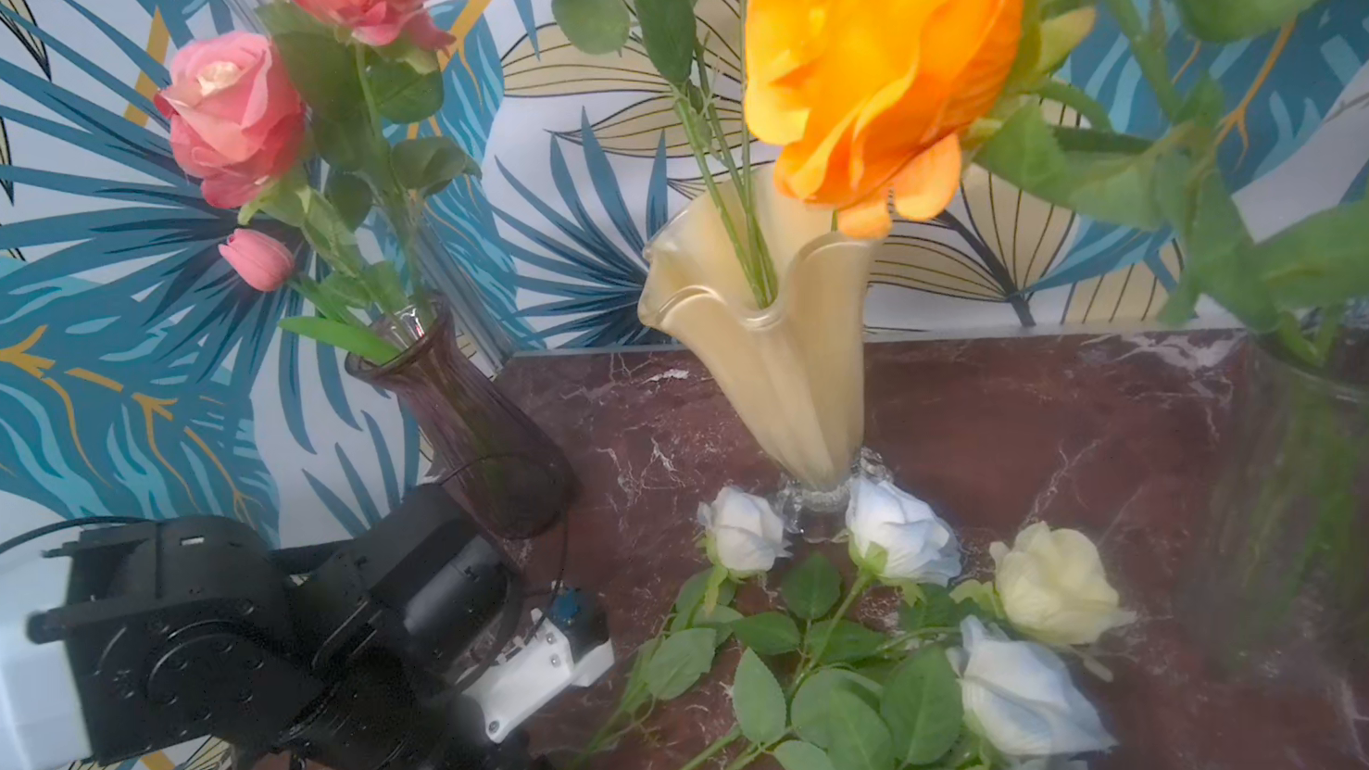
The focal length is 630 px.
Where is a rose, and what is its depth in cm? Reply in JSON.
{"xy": [883, 31], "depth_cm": 12.4}
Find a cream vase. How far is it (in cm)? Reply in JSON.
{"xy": [778, 356], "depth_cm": 34.5}
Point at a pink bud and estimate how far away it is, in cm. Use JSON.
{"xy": [253, 251], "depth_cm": 46.1}
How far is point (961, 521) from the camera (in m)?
0.448
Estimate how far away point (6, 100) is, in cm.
49.9
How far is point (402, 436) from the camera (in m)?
0.815
